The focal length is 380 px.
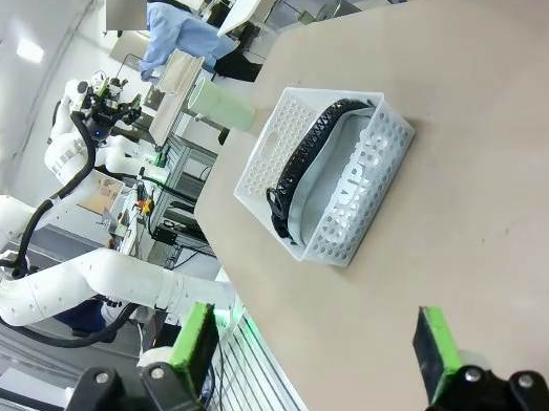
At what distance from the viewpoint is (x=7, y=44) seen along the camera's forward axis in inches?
101.58

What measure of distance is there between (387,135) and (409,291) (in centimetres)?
18.1

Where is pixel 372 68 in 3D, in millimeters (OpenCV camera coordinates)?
(157, -223, 577)

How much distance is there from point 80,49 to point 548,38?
5.573 meters

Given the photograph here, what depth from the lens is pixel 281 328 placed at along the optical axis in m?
0.534

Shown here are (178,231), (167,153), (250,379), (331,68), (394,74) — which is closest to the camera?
(394,74)

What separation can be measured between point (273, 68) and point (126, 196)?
2.319 m

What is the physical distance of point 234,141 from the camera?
1018mm

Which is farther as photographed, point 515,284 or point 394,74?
point 394,74

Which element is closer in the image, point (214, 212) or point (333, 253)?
point (333, 253)

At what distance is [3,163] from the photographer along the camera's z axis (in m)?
3.804

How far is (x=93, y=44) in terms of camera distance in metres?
4.612

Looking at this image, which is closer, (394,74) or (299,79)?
(394,74)

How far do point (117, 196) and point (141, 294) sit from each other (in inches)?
94.44

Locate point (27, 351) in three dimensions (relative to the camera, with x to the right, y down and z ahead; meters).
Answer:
(-2.238, 1.324, 2.756)

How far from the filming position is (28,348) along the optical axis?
9.145 ft

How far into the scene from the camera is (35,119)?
4435 millimetres

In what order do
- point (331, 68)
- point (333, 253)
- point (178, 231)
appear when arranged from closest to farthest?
1. point (333, 253)
2. point (331, 68)
3. point (178, 231)

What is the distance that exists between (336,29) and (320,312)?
585 millimetres

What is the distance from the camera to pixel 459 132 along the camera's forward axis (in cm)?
38.1

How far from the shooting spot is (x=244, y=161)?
0.898 metres

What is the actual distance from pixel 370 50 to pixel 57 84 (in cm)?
522.0

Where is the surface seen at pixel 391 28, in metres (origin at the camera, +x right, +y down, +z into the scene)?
(0.194, -0.297, 0.571)
